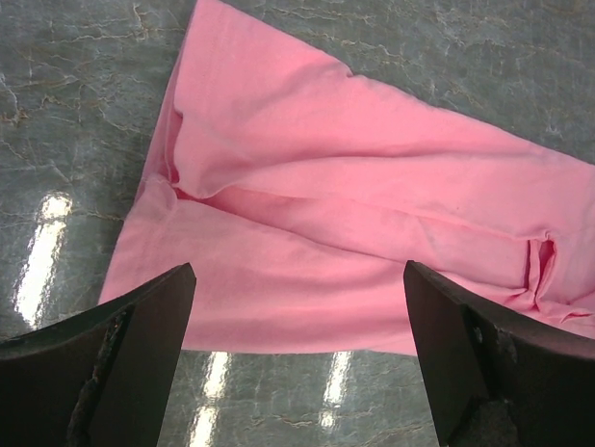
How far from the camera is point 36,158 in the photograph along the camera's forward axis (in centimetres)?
21.5

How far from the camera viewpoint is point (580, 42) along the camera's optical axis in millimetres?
446

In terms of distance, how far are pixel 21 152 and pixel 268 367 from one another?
20.9 centimetres

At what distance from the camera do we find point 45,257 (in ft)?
0.714

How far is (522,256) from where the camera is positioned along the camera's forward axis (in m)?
0.401

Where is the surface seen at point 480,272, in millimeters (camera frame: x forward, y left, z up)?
(373, -183, -49)

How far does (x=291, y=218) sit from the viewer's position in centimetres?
27.4

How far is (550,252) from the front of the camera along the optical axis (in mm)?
407

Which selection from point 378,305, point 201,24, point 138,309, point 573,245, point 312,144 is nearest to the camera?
point 138,309

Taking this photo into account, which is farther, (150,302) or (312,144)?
(312,144)

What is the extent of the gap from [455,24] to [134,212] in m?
0.336

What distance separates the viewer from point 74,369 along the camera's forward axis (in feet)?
0.239

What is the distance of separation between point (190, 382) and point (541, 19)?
506mm

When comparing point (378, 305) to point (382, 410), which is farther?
point (382, 410)

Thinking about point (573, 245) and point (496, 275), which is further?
point (573, 245)

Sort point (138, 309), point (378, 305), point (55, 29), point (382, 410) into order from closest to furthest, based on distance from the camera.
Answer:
point (138, 309)
point (55, 29)
point (378, 305)
point (382, 410)

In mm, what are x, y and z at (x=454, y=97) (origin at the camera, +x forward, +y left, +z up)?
(357, -150, 120)

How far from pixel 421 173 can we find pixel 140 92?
0.727 ft

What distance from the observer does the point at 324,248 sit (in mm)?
278

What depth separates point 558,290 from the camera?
41.4cm

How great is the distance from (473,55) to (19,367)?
420 mm

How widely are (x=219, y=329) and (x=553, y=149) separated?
419mm

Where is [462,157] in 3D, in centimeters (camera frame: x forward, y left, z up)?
(33.6, -14.8, 5.9)
